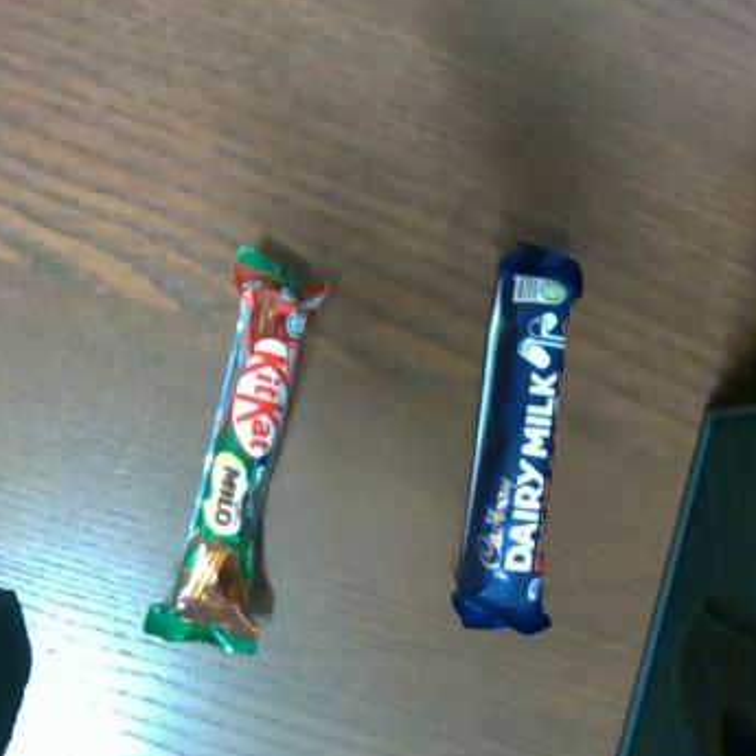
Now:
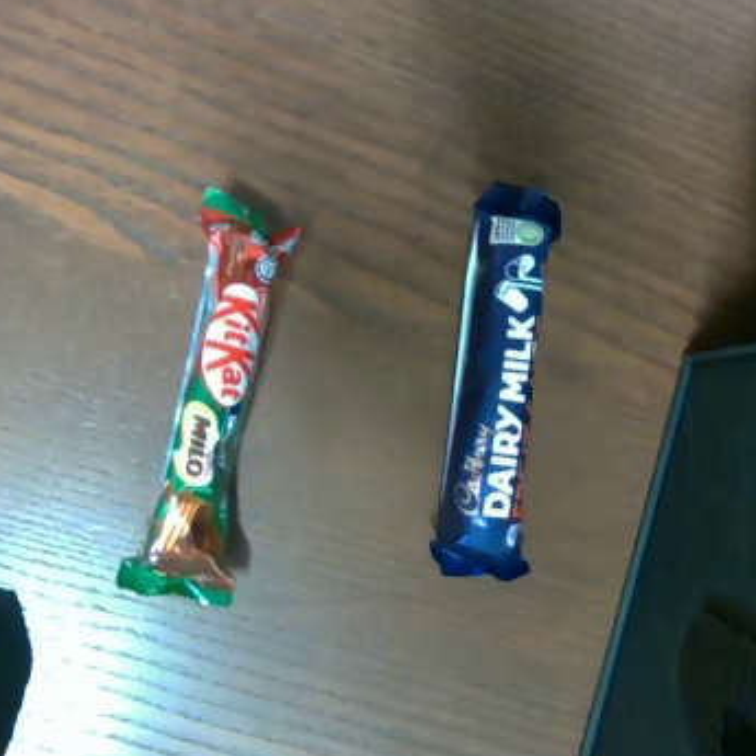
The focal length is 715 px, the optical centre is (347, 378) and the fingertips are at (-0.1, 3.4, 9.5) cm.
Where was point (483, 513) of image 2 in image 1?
[504, 566]
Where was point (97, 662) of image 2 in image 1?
[121, 707]
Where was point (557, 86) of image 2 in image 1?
[579, 149]
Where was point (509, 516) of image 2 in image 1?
[530, 569]
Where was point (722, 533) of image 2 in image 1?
[744, 592]
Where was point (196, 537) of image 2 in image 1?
[223, 586]
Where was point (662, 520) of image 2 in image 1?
[684, 576]
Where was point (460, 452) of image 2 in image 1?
[482, 505]
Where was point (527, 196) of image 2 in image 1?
[549, 255]
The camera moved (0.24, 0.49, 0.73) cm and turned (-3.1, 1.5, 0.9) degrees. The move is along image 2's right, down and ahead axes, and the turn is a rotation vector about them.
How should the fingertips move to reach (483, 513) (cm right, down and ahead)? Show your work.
In image 1: (504, 566)
Lens distortion: small
With the camera's turn undone = (504, 566) rotated by (3.1, -1.5, -0.9) degrees = (485, 522)
Parallax in y = 522 - 513 = 9 px, too small to triangulate
Estimated depth: about 25.4 cm
Right of the camera = (x - centre x) * depth / focal length = (483 - 347) * 25.4 / 715 = 4.8 cm
Down from the camera = (y - centre y) * depth / focal length = (513 - 378) * 25.4 / 715 = 4.8 cm
Offset = (right, down, depth) - fingertips = (4.8, 4.8, 25.4) - (-0.1, 3.4, 9.5) = (4.9, 1.4, 15.9) cm
Would closing now pinch that exact spot? no
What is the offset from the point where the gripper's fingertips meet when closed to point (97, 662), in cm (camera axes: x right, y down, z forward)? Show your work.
In image 1: (121, 707)
Lens distortion: small, but the parallax is too slight for a reliable depth
Estimated depth: about 25.4 cm
Right of the camera: about -9.0 cm
Down from the camera: about 10.2 cm
Offset = (right, down, depth) - fingertips = (-9.0, 10.2, 25.4) - (-0.1, 3.4, 9.5) = (-8.9, 6.8, 15.9) cm
Would closing now pinch that exact spot? no
